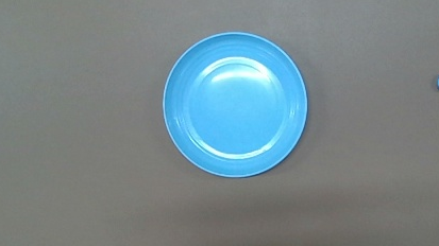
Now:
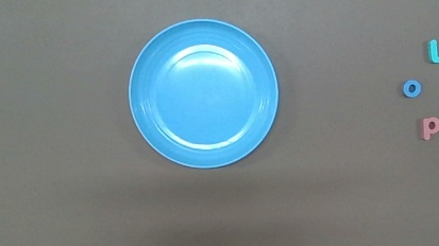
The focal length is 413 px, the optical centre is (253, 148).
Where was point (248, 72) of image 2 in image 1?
[276, 80]
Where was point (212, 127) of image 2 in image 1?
[244, 136]
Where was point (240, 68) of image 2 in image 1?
[269, 77]
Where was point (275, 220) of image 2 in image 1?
[314, 224]
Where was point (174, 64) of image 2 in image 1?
[205, 78]
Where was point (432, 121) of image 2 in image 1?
out of view
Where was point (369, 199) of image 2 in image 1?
[410, 200]
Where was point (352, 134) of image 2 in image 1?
[387, 133]
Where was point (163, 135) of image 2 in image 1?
[198, 147]
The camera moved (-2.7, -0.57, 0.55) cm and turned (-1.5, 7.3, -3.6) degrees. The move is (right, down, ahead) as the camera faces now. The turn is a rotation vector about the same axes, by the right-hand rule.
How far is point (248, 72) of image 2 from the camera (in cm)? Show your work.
Same point in image 1: (276, 80)
Lens distortion: small
Without the rotation = (276, 80) rotated by (1.5, -7.3, 3.6) degrees = (228, 69)
Disparity in x = 228 - 248 = -20 px
Pixels from centre = 228 - 253 = -25 px
Depth = (focal length * move right - pixels from centre * move ahead) / disparity = (413 * (-2.7) - (-25) * 0.55) / (-20) = (-1115.1 - (-13.75)) / (-20) = -1101.35 / (-20) = 55.1 cm
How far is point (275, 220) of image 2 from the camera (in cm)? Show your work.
Same point in image 1: (314, 224)
Lens distortion: small
Without the rotation = (314, 224) rotated by (1.5, -7.3, 3.6) degrees = (256, 214)
Disparity in x = 256 - 275 = -19 px
Pixels from centre = 256 - 253 = 3 px
Depth = (focal length * move right - pixels from centre * move ahead) / disparity = (413 * (-2.7) - 3 * 0.55) / (-19) = (-1115.1 - 1.65) / (-19) = -1116.75 / (-19) = 58.8 cm
